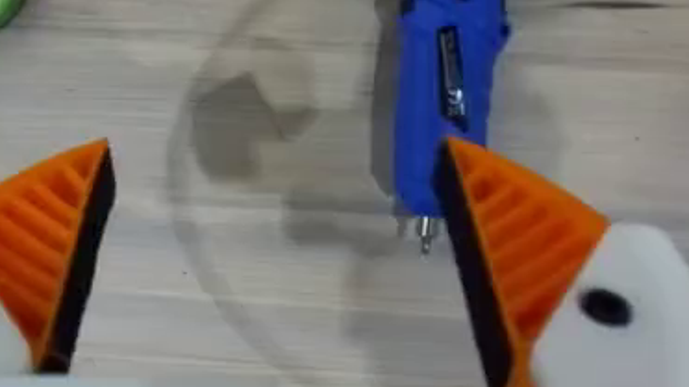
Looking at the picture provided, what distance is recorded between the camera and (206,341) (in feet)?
1.303

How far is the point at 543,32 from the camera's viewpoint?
0.367 m

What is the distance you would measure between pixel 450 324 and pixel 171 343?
6.35 inches

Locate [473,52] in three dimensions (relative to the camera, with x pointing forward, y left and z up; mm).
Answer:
(327, -61, 68)

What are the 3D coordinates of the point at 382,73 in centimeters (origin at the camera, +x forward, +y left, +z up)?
(36.6, -2.0, 6.5)

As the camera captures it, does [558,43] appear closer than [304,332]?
Yes

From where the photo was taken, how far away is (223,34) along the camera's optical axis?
1.163 feet

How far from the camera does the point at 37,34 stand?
0.347 m

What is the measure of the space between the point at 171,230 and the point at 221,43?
4.32 inches

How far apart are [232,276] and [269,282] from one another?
2.1cm

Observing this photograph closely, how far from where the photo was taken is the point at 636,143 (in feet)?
1.265

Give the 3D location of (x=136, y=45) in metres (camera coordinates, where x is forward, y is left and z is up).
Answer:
(0.352, 0.113, 0.080)

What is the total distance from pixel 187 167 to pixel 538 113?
0.193m

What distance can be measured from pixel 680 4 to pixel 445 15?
13.7 cm

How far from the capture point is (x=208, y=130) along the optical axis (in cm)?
36.7

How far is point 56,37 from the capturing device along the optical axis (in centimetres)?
34.8

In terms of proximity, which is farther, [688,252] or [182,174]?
[688,252]

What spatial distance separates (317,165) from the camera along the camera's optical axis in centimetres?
37.6

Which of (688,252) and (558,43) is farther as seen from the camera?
(688,252)

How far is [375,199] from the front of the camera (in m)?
0.383

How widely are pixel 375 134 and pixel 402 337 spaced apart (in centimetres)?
12.0
